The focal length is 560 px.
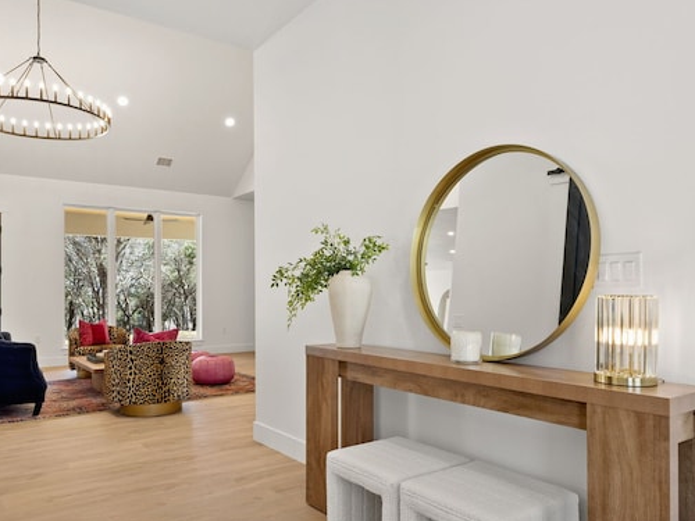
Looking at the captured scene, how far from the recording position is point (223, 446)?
12.9 ft

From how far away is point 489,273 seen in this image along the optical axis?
2.47 meters

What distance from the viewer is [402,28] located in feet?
9.69

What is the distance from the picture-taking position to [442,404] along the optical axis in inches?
105

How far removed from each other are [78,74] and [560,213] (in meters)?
6.66

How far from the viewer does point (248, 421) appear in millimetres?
4712

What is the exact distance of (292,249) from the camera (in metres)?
3.79

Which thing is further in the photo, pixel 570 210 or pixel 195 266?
pixel 195 266

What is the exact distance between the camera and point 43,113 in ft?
23.3

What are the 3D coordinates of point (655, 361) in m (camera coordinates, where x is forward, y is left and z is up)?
(1.78, -0.96, -0.32)

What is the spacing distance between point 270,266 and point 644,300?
266 cm

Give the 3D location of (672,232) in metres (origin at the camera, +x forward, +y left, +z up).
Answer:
(1.89, -1.06, 0.09)

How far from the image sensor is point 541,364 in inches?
88.2

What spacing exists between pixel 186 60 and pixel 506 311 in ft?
20.7

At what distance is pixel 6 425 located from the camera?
178 inches

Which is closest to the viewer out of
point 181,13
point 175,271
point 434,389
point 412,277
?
point 434,389

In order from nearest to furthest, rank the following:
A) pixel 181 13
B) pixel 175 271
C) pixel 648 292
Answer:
pixel 648 292 → pixel 181 13 → pixel 175 271

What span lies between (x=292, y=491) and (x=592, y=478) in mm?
1809

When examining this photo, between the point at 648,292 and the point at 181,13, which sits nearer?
the point at 648,292

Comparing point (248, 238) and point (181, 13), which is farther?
point (248, 238)

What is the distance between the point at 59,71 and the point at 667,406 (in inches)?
291

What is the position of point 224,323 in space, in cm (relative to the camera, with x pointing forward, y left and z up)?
(991, 221, -112)

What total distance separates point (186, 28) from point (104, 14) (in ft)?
10.2
